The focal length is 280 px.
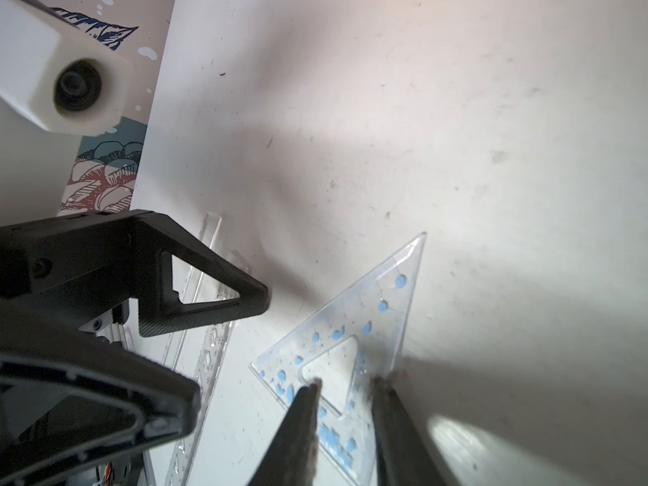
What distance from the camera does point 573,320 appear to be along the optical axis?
0.063 meters

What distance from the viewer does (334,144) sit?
5.01 inches

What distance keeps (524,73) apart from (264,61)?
0.165 meters

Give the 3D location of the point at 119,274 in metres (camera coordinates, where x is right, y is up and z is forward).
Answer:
(-0.105, -0.015, 0.153)

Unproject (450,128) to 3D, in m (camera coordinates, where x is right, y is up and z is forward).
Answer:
(0.041, 0.034, 0.088)

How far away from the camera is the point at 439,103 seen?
92 millimetres

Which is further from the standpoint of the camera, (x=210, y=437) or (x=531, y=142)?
(x=210, y=437)

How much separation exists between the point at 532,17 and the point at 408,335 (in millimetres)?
95

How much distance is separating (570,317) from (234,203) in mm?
180

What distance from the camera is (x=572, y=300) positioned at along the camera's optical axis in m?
0.063

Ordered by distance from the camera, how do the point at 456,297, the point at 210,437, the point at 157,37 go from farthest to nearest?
the point at 157,37 → the point at 210,437 → the point at 456,297

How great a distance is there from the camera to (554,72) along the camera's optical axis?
6.9cm

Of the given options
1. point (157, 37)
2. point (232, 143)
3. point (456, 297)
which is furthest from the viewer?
point (157, 37)

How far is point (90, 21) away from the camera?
453 mm

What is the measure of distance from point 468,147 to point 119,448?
132 mm

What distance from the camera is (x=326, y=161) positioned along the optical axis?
0.427 feet

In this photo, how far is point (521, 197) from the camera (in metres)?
0.072

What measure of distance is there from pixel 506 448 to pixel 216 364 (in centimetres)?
16.6

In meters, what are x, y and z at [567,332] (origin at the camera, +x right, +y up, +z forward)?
(0.057, -0.019, 0.063)

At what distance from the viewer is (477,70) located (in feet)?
0.275

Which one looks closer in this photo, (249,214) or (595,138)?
(595,138)

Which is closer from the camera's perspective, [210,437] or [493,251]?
[493,251]

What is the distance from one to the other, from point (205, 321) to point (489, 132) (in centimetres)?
15.0
